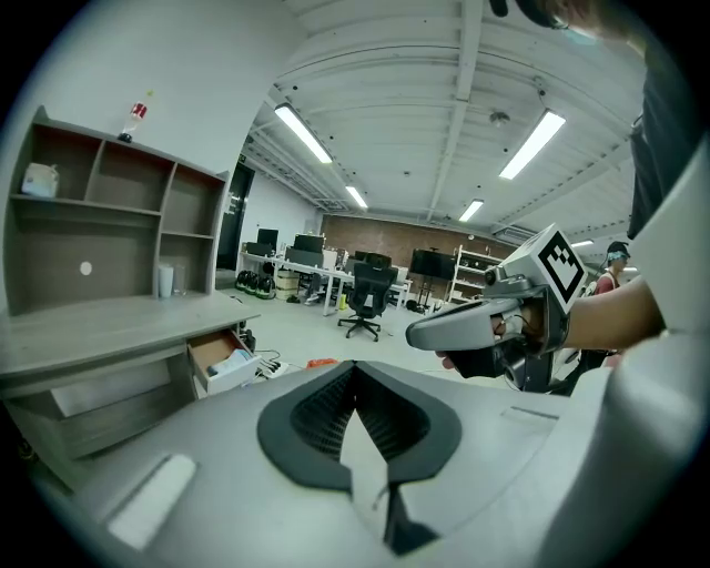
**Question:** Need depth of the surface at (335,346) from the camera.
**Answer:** The depth is 1.877 m.

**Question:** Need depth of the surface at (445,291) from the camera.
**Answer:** The depth is 4.491 m.

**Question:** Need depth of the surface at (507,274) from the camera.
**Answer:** The depth is 0.150 m.

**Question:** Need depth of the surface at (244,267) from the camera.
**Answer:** The depth is 3.549 m.

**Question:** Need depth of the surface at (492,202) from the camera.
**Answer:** The depth is 2.886 m.

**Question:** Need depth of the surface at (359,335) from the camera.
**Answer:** The depth is 2.286 m.

